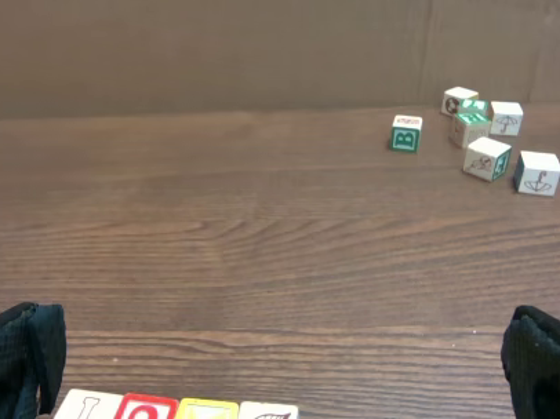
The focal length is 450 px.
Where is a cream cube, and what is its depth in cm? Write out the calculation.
Pixel: (486, 159)
Opposite edges: (466, 152), (507, 166)
Span in pixels = sqrt((507 - 466)^2 + (166 - 152)^2) = 43 px
Real span ≈ 4.0 cm
Distance from the camera = focal length * real span / span in pixels = 450 * 4.0 / 43 = 41.9 cm
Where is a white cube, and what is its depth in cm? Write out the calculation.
Pixel: (538, 168)
Opposite edges: (535, 193), (539, 153)
Span in pixels = sqrt((539 - 535)^2 + (193 - 153)^2) = 40 px
Real span ≈ 3.7 cm
Distance from the camera = focal length * real span / span in pixels = 450 * 3.7 / 40 = 41.6 cm
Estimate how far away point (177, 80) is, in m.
0.62
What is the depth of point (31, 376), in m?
0.09
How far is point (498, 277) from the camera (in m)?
0.33
